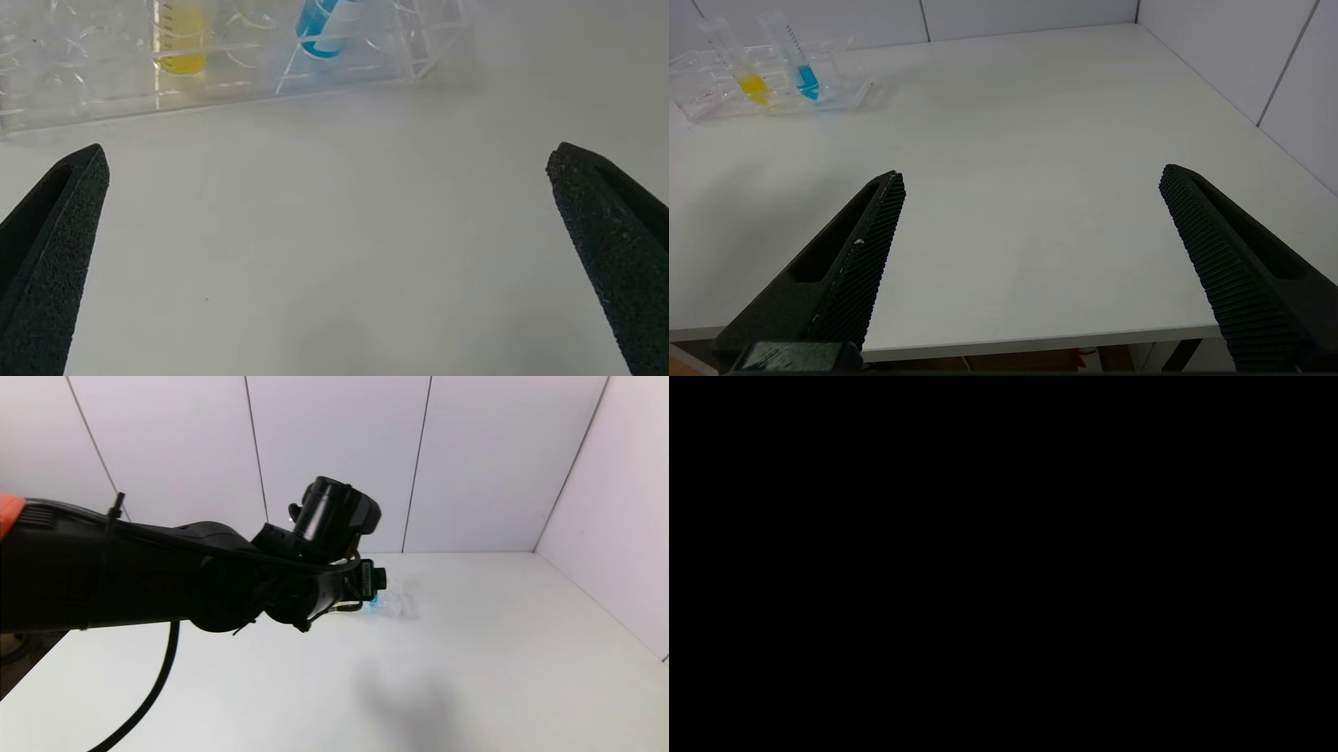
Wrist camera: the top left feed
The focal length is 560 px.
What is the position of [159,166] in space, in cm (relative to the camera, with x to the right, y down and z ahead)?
(-9.2, -1.1, 28.7)

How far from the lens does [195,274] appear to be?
0.917ft

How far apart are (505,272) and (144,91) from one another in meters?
0.226

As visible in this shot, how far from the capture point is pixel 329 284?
0.980 ft

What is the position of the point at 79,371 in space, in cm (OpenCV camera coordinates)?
(-12.0, 8.6, 25.4)

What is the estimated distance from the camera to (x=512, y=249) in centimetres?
33.5

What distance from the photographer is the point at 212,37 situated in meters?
0.280

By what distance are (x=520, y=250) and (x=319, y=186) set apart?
126mm

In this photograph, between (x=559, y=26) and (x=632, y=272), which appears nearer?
(x=632, y=272)

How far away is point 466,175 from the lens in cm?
33.9

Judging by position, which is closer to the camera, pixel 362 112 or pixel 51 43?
pixel 51 43

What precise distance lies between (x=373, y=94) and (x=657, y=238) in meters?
0.248

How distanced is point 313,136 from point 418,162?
6.4 cm

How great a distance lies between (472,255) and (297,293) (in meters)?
0.105

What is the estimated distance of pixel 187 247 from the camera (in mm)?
281

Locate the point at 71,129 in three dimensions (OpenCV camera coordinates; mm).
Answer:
(-135, -30, 277)

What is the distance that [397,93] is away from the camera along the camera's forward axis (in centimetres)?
33.9

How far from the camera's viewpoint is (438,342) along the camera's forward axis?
0.309 meters

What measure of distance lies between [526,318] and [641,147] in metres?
0.147

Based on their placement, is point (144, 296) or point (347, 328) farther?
point (347, 328)

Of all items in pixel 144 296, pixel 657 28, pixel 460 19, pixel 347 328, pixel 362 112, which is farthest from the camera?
pixel 657 28

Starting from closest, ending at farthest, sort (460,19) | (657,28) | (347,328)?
(347,328)
(460,19)
(657,28)

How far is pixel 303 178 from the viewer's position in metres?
0.309
